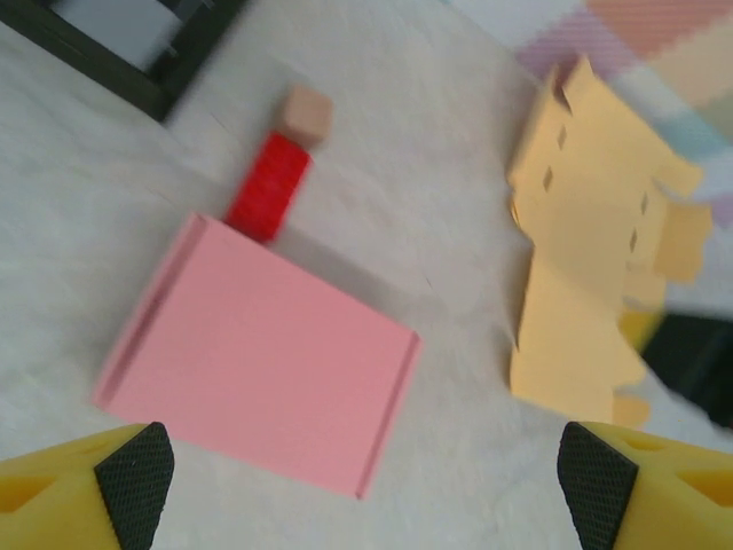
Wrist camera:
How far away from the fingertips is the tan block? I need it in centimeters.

Around 23.6 centimetres.

